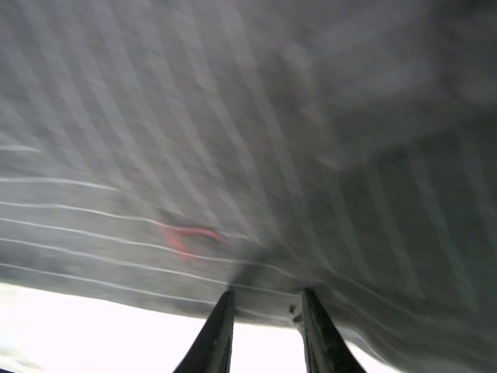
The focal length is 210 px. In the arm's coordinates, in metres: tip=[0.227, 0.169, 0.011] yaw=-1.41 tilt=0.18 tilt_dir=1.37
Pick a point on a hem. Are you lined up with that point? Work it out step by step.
Hem: pixel (147, 295)
Spot straight below the gripper: (264, 288)
Error right in the picture ≈ -0.065 m
Error up in the picture ≈ -0.015 m
Picture right, in the arm's axes = (cos(yaw), sin(yaw)) = (cos(-1.41), sin(-1.41)) = (0.160, -0.987)
Picture up, in the arm's axes = (-sin(yaw), cos(yaw)) = (0.987, 0.160)
Move = error right × picture right + error up × picture up = -0.065 × (0.160, -0.987) + (-0.015) × (0.987, 0.160) = (-0.025, 0.062) m
Target = tip + move = (0.227, 0.169) + (-0.025, 0.062) = (0.202, 0.231) m
Length of the move = √((-0.025)² + 0.062²) = 0.067 m
Lined up (within 0.02 m)? 0.067 ≥ 0.02, so no
